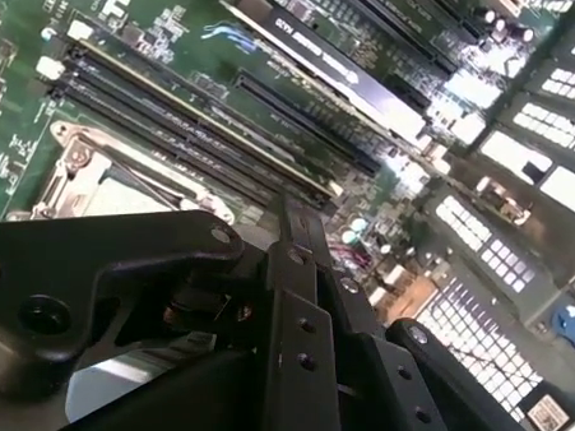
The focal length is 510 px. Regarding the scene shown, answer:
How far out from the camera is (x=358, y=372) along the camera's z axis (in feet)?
0.30

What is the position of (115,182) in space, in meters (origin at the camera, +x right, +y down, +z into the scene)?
(-0.087, -0.016, 0.252)

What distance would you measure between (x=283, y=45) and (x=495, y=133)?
0.15 m

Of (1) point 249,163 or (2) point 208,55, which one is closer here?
(2) point 208,55

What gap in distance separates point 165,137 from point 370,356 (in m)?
0.19

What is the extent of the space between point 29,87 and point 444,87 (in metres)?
0.20

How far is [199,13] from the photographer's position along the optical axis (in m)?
0.23

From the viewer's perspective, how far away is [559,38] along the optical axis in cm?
26.6

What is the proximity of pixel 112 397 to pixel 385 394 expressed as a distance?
0.25 meters

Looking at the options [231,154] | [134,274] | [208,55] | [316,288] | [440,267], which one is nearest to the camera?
[134,274]

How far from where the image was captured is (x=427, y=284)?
290 millimetres

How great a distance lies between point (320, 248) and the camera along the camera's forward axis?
13.7cm

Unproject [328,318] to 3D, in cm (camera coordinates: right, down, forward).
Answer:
(0.8, 2.0, 9.7)

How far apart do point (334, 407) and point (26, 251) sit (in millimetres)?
53

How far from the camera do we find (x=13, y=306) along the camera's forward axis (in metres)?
0.07

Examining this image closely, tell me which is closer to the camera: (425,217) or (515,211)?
(515,211)

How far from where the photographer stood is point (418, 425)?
0.08 m

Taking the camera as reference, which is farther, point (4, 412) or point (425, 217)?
point (425, 217)

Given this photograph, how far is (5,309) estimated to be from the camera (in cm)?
6.5

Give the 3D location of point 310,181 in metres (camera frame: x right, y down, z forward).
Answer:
(0.012, -0.017, 0.261)

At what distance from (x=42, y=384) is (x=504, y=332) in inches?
8.63

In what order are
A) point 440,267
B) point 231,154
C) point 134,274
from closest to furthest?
point 134,274 → point 231,154 → point 440,267

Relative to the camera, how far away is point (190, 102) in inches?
9.63
